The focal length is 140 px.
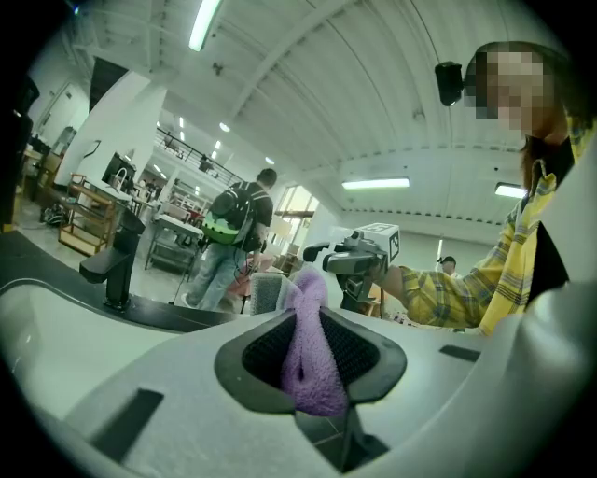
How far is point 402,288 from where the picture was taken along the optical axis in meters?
0.257

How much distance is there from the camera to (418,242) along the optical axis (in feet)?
10.180

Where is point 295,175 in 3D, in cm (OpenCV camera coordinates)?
(-22.3, -154.1, 325.5)

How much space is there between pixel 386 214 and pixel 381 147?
2291 millimetres

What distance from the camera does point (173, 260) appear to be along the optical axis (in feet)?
5.850

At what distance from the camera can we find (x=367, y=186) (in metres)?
2.359

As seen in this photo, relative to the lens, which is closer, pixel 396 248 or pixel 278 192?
pixel 396 248

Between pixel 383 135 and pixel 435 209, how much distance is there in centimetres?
219.9

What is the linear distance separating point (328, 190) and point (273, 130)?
2.185 m

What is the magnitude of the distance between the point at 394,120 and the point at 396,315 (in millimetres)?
3611

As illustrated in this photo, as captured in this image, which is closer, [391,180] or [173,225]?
[173,225]

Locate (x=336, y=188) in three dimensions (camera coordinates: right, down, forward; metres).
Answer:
(0.848, -1.366, 3.592)

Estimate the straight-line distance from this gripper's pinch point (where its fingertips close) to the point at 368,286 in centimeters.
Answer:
19.6

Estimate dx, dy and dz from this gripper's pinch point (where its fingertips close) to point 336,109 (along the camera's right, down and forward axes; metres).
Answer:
(0.434, -1.857, 1.418)

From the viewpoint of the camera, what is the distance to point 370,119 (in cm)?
147.6

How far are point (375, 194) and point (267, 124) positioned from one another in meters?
2.813

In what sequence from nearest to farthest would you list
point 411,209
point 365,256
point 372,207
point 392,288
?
point 365,256, point 392,288, point 411,209, point 372,207

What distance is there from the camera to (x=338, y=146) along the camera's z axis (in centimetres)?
220.6

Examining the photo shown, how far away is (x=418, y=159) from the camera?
65.33 inches

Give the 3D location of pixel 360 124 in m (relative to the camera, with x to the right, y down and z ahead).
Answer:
(0.805, -1.650, 1.620)

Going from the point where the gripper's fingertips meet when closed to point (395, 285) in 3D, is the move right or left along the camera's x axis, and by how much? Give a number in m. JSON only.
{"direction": "right", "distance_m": 0.188}

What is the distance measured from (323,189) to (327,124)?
209.0 centimetres

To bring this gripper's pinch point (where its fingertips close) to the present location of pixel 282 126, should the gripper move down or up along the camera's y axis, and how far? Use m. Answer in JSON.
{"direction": "up", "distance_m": 2.103}

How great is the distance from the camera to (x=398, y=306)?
2.834 m

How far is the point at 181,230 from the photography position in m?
1.695

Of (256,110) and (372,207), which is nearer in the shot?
(256,110)

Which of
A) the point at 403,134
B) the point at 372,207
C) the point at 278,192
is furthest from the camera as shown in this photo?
the point at 278,192
